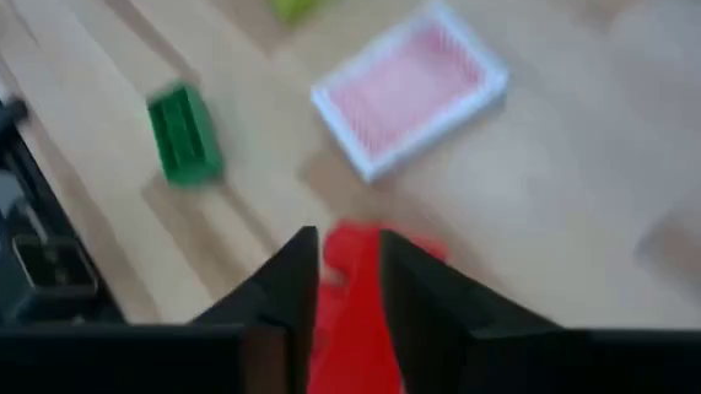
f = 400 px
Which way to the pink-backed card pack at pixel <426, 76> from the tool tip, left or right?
right

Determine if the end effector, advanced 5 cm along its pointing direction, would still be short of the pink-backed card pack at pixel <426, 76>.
Yes.

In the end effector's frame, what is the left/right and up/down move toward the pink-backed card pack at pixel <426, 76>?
Right by 5.3 cm / up by 3.0 cm.

